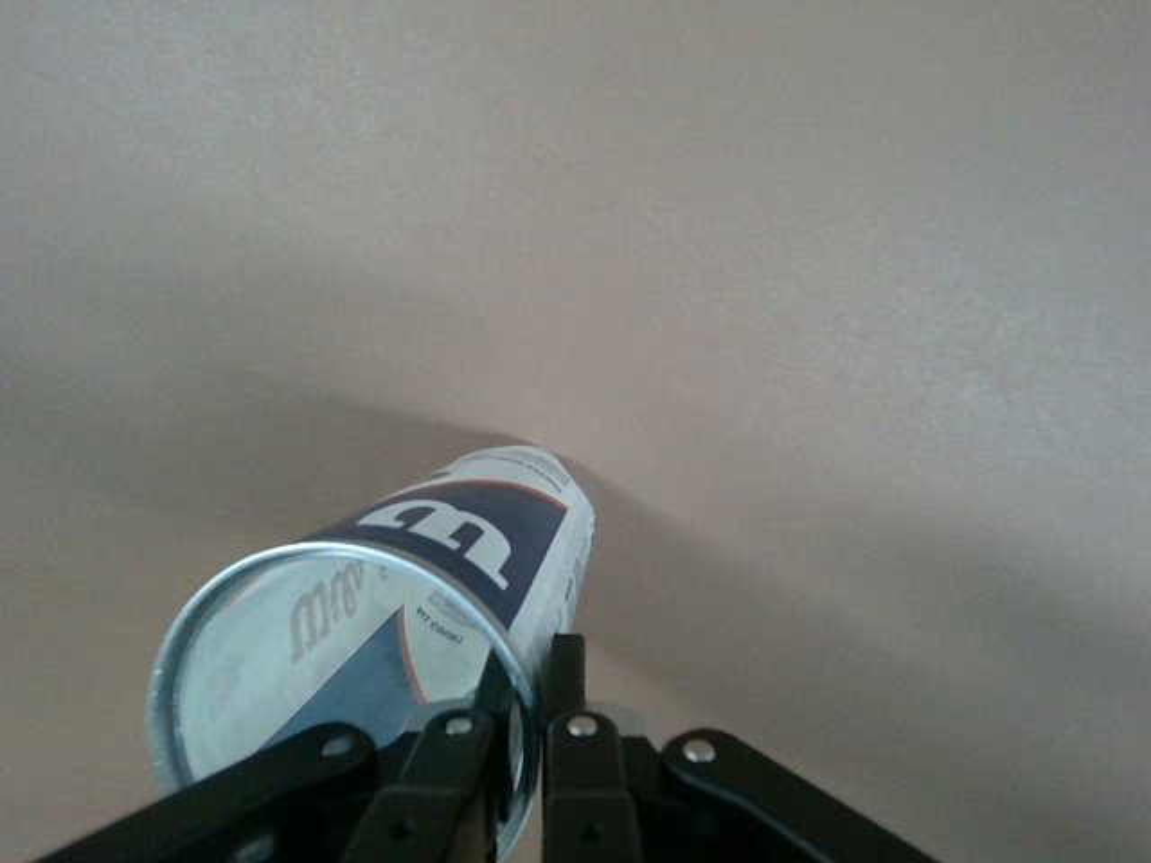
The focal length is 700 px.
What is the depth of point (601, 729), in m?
0.120
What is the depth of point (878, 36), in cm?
29.1
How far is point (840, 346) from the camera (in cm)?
31.4
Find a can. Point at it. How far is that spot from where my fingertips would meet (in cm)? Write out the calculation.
Where the fingertips would meet: pixel (537, 702), depth ≈ 16.4 cm
Can: pixel (365, 624), depth ≈ 20.3 cm
Forward = object depth - fingertip depth = 20.3 - 16.4 = 3.9 cm
Right of the fingertips ≈ -5.2 cm
Down from the fingertips ≈ -0.8 cm
Distance = sqrt(forward^2 + right^2 + down^2) = sqrt(3.9^2 + (-5.2)^2 + (-0.8)^2) = 6.5 cm
